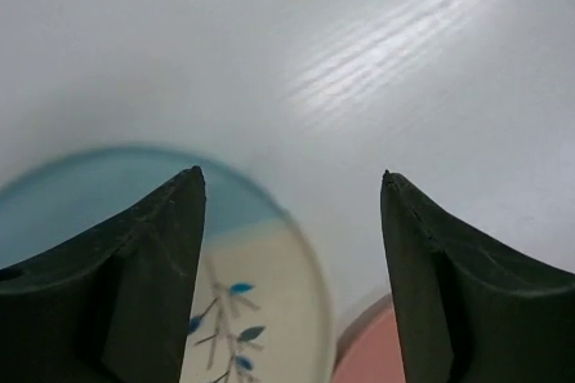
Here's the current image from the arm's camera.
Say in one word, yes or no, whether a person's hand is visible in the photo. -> No
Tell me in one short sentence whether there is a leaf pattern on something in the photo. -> Yes, there is a leaf pattern in the photo.
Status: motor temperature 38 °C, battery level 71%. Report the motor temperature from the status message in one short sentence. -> The motor temperature is 38 °C.
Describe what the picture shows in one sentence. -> Two dark gripper fingers are over a pale grey surface, with a round blue and cream plate decorated with leaves at the lower left and part of a pink rounded object at the lower right.
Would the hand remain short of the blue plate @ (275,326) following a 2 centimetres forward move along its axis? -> nope
